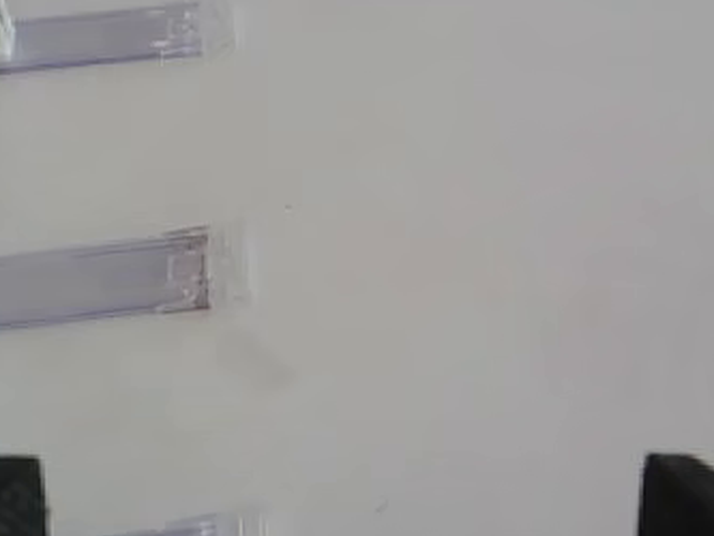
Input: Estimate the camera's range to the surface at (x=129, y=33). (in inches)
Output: 19.7 inches
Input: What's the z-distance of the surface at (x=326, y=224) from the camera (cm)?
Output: 42.1 centimeters
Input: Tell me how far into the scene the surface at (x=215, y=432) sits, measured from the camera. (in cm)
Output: 36.3 centimeters
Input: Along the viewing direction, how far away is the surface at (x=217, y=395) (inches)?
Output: 14.6 inches
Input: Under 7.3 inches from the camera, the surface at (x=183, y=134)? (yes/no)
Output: No
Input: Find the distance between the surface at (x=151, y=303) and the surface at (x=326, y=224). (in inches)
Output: 3.0 inches
